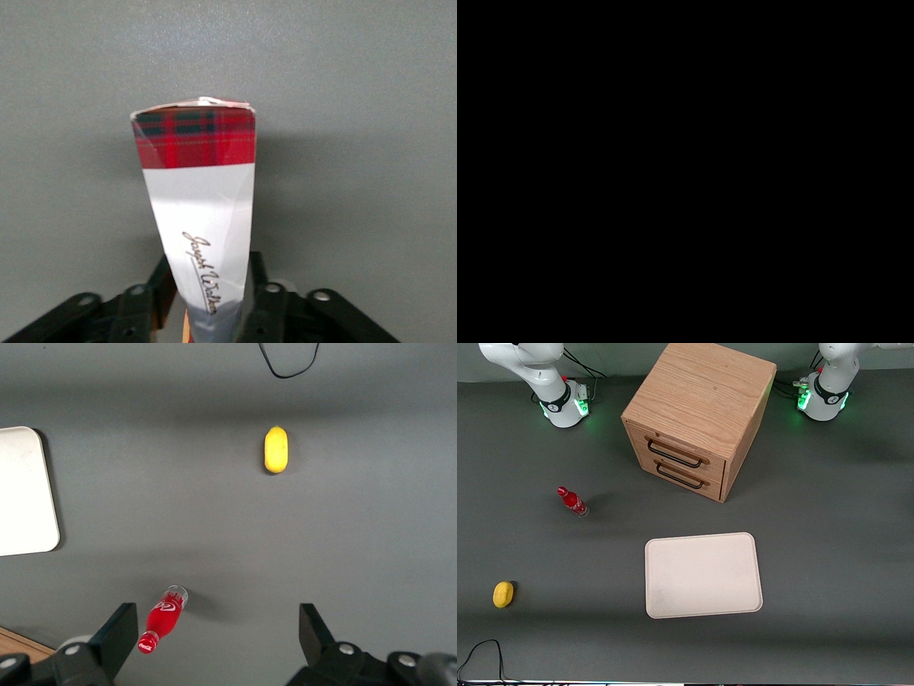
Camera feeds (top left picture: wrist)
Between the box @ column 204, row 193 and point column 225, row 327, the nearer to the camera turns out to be the box @ column 204, row 193.
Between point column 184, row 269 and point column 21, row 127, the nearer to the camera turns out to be point column 184, row 269.
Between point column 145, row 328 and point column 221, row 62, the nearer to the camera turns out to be point column 145, row 328.
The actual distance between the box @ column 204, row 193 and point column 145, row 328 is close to 48 mm.
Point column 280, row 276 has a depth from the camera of 228 mm.
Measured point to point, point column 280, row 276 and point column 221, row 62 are 172 mm apart.
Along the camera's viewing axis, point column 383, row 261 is 225 mm out.
